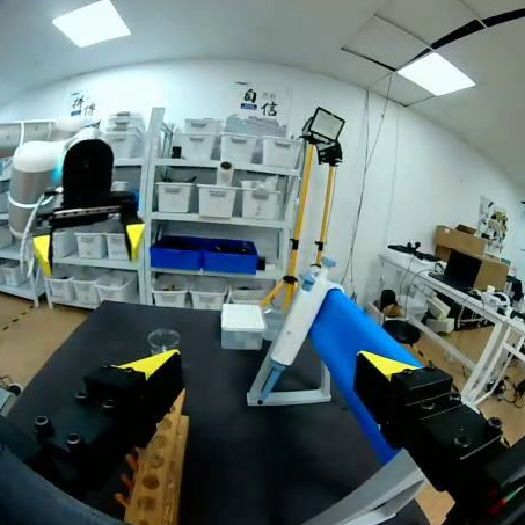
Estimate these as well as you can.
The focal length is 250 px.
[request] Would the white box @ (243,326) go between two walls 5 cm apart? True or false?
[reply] false
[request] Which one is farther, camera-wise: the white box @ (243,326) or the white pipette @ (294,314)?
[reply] the white box
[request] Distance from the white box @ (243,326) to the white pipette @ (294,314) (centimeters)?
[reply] 31.4 cm
